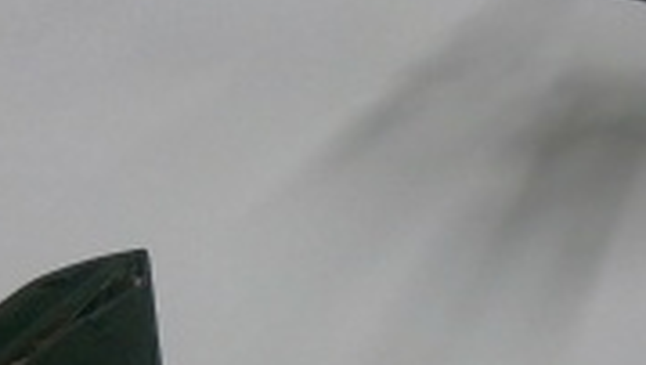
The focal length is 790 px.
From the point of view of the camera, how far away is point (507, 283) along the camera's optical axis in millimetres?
261

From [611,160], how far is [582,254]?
0.07 metres

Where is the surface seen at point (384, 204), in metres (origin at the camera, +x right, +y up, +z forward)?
(0.024, -0.008, 0.300)

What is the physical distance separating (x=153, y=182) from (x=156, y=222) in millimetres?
25

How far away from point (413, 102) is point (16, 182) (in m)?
0.17

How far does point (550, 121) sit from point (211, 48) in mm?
171

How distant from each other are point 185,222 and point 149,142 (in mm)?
58

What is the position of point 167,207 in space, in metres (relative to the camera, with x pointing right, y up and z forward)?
(-0.055, -0.010, 0.299)

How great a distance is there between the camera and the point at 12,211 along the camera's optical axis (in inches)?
11.69

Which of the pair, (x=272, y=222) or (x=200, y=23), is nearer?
(x=272, y=222)

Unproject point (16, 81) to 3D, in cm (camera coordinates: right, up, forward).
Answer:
(-13.1, 4.3, 37.7)

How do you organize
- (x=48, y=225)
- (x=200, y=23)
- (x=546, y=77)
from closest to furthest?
(x=48, y=225)
(x=546, y=77)
(x=200, y=23)

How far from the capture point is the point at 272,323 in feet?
0.81

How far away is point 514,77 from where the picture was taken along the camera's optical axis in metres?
0.39

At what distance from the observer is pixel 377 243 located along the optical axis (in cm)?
28.1

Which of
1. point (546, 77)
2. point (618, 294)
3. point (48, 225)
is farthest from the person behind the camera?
point (546, 77)

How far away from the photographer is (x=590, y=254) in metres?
0.27

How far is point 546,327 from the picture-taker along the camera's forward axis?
0.24m

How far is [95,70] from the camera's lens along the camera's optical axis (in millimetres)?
387

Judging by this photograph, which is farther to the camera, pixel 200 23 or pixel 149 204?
pixel 200 23

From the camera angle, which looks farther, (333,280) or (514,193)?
(514,193)

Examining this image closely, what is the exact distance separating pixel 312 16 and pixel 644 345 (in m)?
0.28

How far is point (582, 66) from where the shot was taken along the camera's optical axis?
403mm
